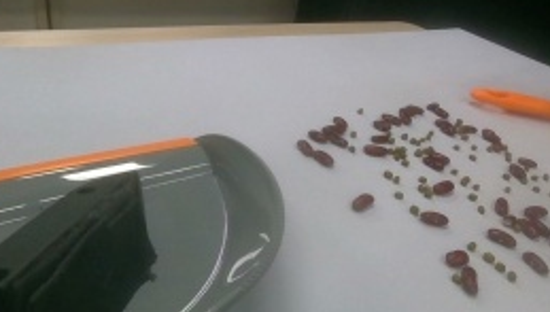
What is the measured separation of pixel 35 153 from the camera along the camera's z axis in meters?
0.256

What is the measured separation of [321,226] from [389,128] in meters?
0.137

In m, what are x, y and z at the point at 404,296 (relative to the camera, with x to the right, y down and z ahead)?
(0.059, 0.063, 0.203)

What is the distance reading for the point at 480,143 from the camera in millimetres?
354

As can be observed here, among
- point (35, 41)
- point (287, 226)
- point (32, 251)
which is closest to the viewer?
point (32, 251)

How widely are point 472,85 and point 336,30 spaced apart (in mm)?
235

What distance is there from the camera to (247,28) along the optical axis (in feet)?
1.926

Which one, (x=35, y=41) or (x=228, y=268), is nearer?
(x=228, y=268)

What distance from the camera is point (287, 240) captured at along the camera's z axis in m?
0.224

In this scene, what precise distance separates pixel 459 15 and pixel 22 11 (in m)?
1.164

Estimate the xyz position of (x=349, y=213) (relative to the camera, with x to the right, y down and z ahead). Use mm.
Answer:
(41, 31, 250)

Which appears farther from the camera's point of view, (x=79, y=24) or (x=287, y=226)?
(x=79, y=24)

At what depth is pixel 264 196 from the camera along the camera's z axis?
0.229 metres

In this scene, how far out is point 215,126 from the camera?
0.312 metres

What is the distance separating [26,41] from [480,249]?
1.340ft

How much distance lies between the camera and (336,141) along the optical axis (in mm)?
315

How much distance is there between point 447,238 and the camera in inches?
9.54
